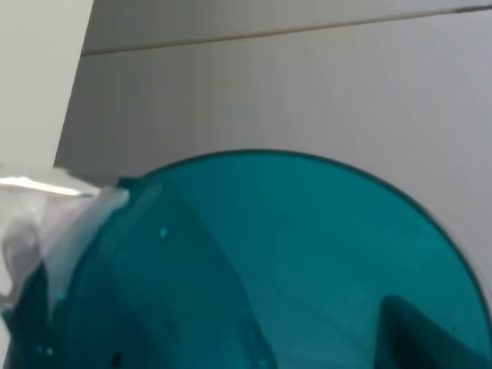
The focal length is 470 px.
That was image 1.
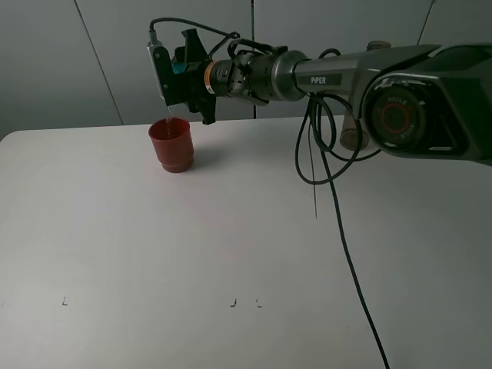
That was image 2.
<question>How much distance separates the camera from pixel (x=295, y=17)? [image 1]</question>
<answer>37.4cm.</answer>
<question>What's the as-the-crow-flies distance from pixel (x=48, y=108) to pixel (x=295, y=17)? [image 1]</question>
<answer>21.0cm.</answer>
